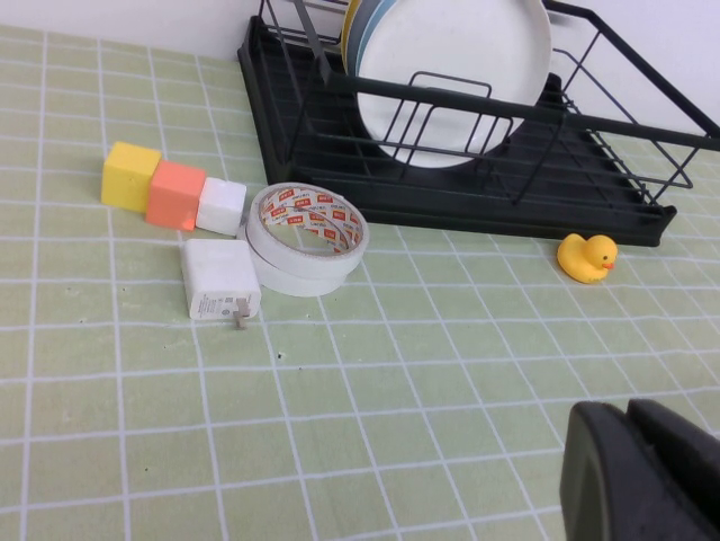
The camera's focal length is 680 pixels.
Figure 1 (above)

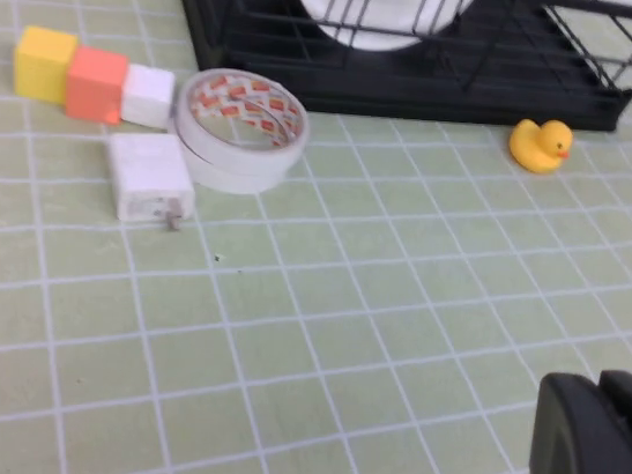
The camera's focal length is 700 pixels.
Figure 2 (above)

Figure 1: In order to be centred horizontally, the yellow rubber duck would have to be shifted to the left.
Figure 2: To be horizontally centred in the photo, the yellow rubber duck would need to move left.
